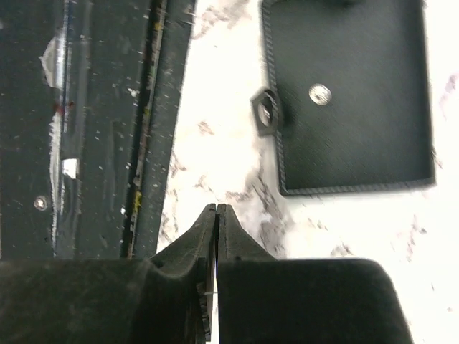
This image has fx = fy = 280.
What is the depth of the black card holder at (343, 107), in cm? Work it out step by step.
Physical span ~ 8.8 cm
Opposite edges: (252, 99), (428, 89)
Apparent span = sqrt((428 - 252)**2 + (99 - 89)**2) = 176 px
Depth = focal length * physical span / apparent span = 280 * 8.8 / 176 = 14.0 cm
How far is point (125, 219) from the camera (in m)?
0.218
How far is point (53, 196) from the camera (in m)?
0.227
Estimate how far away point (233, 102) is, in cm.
17.5
